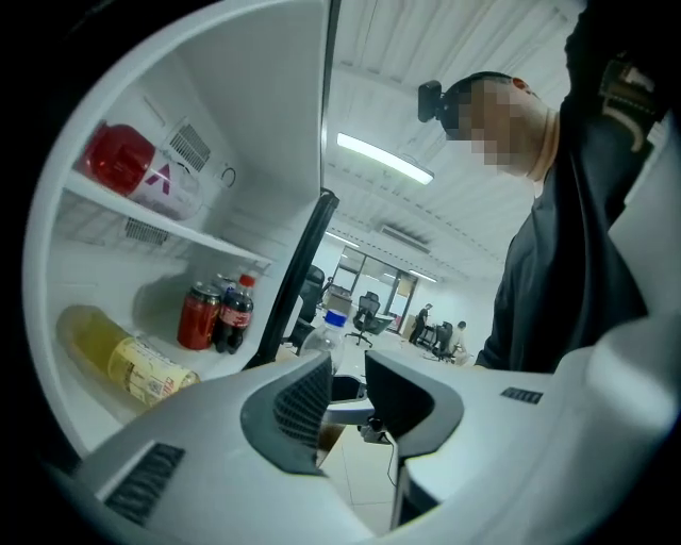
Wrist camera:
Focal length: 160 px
* **estimated depth of the surface at (332, 146):** 2.2m
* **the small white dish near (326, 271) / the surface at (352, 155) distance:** no small white dish visible
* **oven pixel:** not visible
* **the surface at (450, 257) depth estimate:** 4.2m
